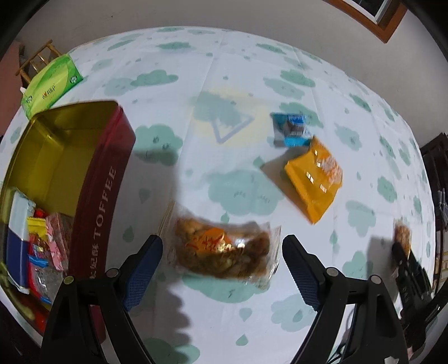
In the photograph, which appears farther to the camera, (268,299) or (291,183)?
(291,183)

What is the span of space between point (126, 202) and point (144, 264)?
0.08 metres

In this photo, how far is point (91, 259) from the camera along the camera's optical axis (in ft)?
0.32

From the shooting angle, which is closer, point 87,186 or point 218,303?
point 87,186

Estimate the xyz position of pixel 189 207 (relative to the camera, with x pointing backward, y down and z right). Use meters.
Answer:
(-0.146, 0.015, -0.029)

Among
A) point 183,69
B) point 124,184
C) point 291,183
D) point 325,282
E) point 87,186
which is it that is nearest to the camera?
point 325,282

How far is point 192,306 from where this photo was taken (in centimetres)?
11.9

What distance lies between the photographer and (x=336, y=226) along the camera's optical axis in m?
0.16

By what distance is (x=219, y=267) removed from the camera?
0.11 m

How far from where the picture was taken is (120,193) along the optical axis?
14.1 cm

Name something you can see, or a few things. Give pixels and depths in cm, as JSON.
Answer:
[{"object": "maroon toffee tin", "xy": [95, 202], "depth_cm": 10.4}]

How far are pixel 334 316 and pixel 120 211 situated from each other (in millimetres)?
167

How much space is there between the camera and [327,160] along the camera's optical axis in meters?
0.15

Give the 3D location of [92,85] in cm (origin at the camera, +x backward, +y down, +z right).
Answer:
(-18.4, -17.5, -21.8)

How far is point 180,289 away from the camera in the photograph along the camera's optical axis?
123 millimetres

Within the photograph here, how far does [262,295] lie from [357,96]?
0.44m

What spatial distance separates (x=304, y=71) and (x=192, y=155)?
0.939 ft

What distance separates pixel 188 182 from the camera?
6.02 inches
